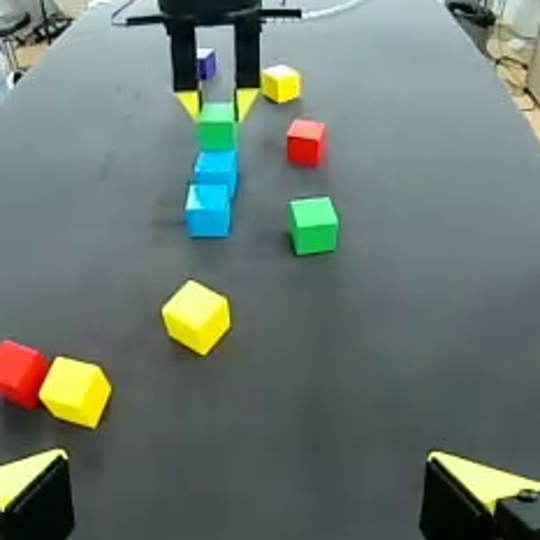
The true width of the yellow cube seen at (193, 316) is 40 millimeters.
